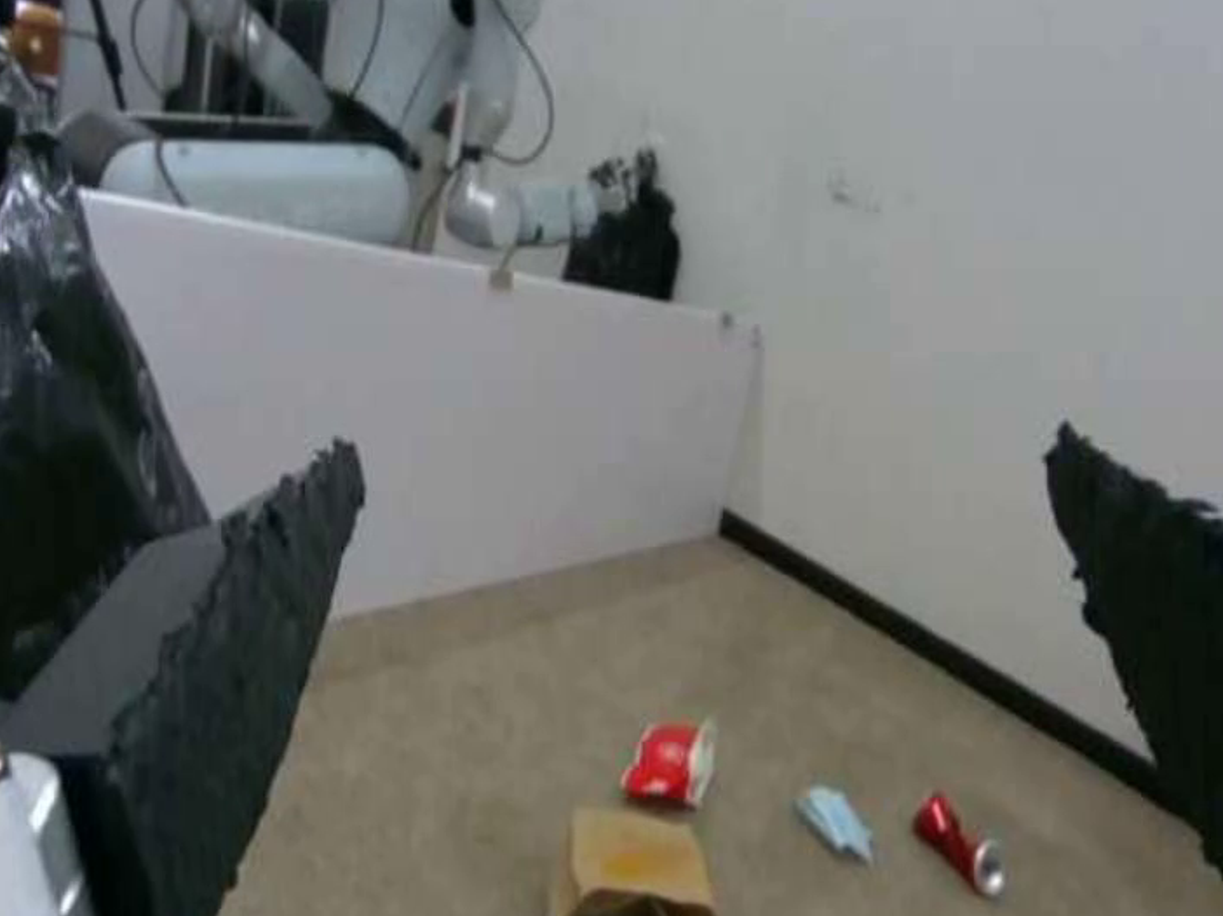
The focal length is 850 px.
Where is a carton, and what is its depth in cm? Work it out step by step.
Location: (673, 761)
Edges: (628, 766), (713, 766)
Size in the image = 713 - 628 = 85 px
Actual size ~ 11.2 cm
Distance from the camera = focal length * actual size / size in the image = 850 * 11.2 / 85 = 112.0 cm
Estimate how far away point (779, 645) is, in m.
1.614
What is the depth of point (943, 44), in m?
1.749
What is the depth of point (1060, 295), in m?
1.635
